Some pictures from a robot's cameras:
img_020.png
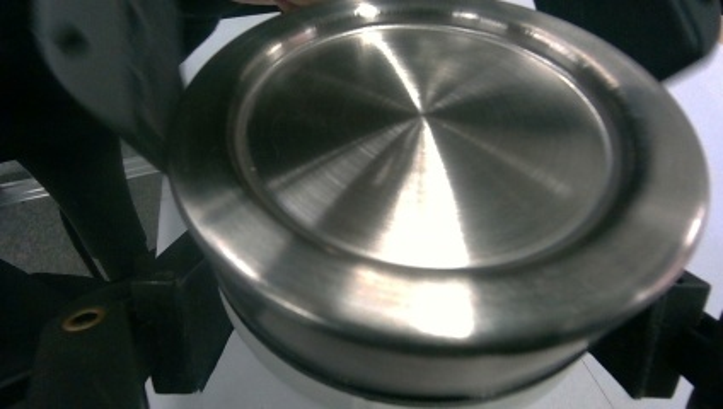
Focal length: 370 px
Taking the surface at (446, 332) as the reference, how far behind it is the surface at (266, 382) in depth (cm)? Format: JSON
{"answer_cm": 13.2}

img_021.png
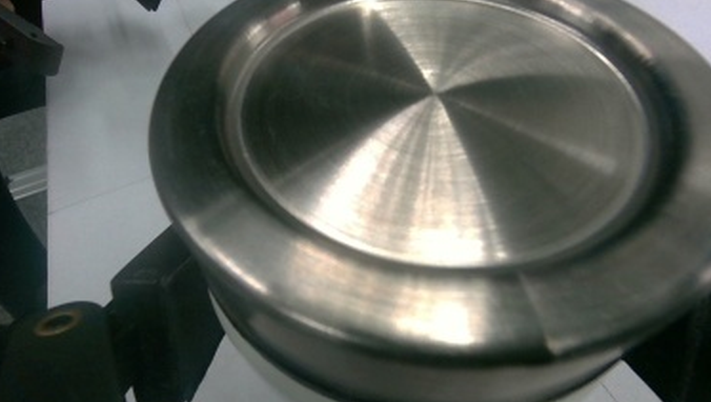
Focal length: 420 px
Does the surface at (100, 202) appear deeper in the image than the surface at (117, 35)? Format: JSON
{"answer": false}

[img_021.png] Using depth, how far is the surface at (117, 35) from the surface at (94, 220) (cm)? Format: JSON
{"answer_cm": 18.6}

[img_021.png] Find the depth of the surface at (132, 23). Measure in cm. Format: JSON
{"answer_cm": 34.1}

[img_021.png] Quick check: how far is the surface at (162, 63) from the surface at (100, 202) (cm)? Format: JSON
{"answer_cm": 12.7}

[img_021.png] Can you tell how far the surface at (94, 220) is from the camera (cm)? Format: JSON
{"answer_cm": 22.4}

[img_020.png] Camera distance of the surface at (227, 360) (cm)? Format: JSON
{"answer_cm": 18.1}

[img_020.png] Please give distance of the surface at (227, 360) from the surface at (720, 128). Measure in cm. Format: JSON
{"answer_cm": 37.5}

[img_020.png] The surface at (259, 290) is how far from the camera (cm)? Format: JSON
{"answer_cm": 4.4}

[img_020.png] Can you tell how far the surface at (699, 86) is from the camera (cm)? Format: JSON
{"answer_cm": 31.2}

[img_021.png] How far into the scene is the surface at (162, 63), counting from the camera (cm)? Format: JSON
{"answer_cm": 30.6}

